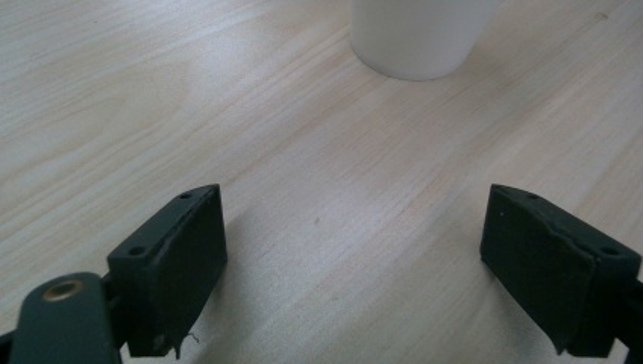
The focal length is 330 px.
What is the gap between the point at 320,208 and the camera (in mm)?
113

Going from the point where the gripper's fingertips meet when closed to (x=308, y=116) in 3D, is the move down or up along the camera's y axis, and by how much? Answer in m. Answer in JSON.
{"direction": "up", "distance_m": 0.034}

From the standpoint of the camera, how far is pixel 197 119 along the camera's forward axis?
13.2cm

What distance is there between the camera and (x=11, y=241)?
4.22 inches

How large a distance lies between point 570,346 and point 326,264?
0.061 m

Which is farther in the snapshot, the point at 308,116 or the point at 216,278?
the point at 308,116

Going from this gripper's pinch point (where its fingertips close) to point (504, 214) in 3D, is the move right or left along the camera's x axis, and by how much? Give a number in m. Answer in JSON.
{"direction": "right", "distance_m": 0.037}

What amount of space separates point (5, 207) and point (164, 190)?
54 mm

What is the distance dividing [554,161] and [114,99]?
17.6 centimetres

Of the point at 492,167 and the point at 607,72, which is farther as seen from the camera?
the point at 607,72

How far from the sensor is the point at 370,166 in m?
0.121

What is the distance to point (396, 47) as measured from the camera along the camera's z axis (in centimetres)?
13.2

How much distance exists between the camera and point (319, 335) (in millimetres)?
92

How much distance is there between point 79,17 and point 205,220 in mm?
155

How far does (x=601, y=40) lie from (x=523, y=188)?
101 millimetres

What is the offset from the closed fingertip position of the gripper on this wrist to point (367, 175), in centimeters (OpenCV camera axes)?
(0.7, -1.0, 0.6)

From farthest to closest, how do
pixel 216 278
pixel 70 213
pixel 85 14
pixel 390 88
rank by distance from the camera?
1. pixel 85 14
2. pixel 390 88
3. pixel 70 213
4. pixel 216 278

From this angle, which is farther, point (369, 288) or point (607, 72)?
point (607, 72)

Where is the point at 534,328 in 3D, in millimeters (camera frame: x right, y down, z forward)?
(58, 40, 90)

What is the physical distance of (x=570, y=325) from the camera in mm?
64

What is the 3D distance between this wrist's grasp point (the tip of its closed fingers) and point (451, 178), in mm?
38

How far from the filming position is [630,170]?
0.118m

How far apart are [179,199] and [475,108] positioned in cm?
11.7

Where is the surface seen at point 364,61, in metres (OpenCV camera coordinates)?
(0.019, -0.055, 0.148)

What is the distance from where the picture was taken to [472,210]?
111 mm

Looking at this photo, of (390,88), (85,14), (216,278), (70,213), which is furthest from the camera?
(85,14)

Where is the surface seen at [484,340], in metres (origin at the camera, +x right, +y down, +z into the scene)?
(0.045, 0.044, 0.091)
